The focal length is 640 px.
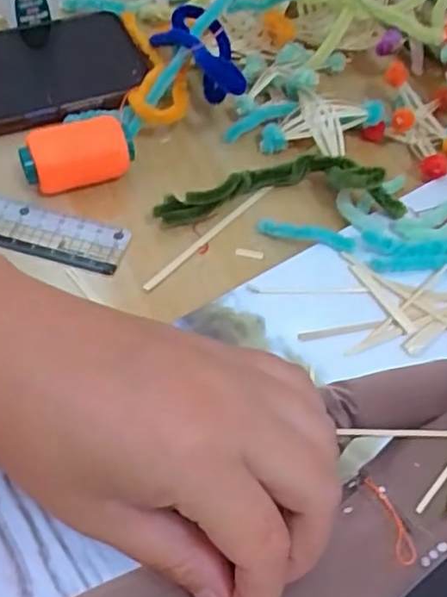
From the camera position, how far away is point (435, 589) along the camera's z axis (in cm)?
22.3

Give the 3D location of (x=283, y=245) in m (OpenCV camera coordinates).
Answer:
(0.029, -0.026, 0.316)

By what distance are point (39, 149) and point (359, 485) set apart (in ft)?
0.71

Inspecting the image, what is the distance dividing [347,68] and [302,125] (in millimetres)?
84

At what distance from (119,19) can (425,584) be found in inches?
13.62

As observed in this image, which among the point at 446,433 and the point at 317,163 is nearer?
the point at 446,433

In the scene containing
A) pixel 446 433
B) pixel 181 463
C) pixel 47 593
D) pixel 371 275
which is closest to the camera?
pixel 181 463

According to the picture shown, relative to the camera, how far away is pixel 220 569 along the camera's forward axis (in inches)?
8.03

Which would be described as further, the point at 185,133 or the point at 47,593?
the point at 185,133

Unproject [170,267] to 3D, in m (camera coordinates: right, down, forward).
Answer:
(-0.025, -0.015, 0.306)

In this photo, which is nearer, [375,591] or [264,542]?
[264,542]

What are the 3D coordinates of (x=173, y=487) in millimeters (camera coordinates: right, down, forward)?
(-14, 53, 176)

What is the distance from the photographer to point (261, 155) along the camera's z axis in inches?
14.18

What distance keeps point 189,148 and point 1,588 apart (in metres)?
0.24

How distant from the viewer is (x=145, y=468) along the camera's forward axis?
0.17 meters

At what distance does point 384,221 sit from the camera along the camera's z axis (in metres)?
0.32

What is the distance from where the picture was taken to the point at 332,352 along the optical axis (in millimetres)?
279

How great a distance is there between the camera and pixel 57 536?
221 millimetres

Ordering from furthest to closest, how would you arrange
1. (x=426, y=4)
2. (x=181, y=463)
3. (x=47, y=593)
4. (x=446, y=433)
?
(x=426, y=4), (x=446, y=433), (x=47, y=593), (x=181, y=463)

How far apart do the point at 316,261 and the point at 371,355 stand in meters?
0.05

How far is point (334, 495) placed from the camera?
0.20m

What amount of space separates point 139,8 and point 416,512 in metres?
0.35

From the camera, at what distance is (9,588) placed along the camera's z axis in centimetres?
21.1
